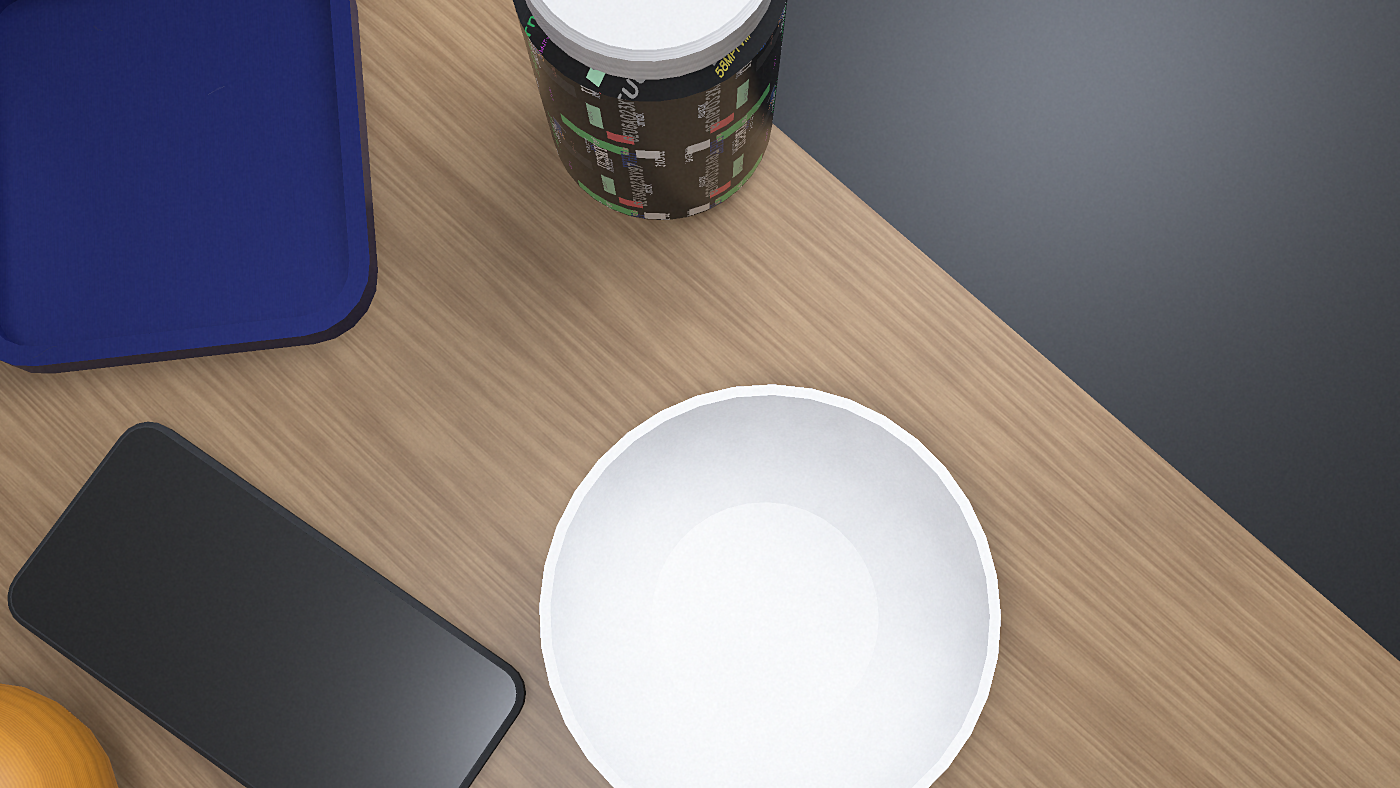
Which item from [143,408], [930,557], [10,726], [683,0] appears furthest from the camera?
[143,408]

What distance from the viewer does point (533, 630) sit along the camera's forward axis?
443 mm

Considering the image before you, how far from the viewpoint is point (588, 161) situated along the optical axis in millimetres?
425

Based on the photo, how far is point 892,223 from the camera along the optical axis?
1.530 feet

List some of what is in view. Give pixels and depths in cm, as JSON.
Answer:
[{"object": "bowl", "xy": [769, 600], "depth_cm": 44.0}]

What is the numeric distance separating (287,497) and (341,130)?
114mm

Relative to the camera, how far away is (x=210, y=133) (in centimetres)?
46.8

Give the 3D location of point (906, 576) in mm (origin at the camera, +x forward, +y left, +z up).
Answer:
(434, -60, -53)

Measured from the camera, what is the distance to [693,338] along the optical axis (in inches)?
18.06

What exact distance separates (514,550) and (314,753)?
0.08 meters

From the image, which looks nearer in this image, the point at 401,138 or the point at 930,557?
the point at 930,557

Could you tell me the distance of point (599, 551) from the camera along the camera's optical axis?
1.400 feet

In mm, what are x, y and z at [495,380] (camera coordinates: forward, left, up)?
(457, 63, 4)

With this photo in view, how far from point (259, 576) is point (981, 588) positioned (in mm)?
209

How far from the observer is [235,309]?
458 mm

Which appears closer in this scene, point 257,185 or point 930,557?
point 930,557

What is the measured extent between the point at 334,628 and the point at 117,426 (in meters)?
0.09

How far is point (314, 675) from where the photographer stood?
43.2 centimetres
